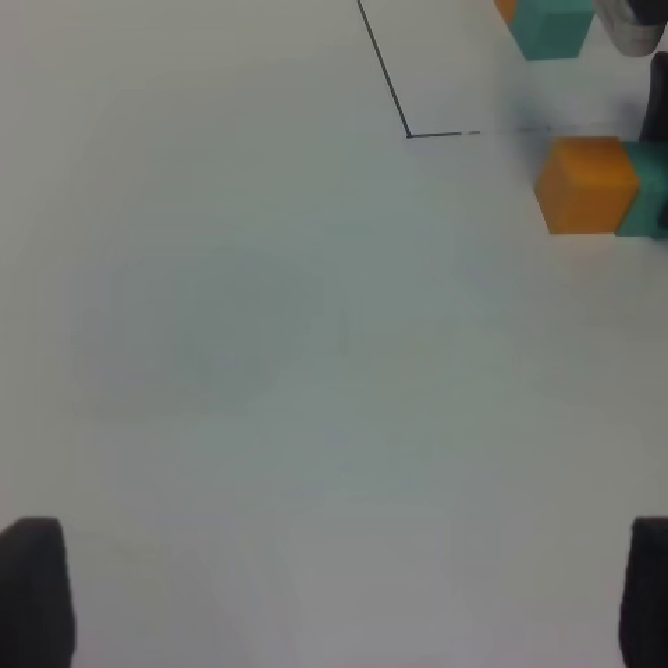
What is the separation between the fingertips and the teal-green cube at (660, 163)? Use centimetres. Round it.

It measures 42 cm.

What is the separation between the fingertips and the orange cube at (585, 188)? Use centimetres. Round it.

It measures 39 cm.

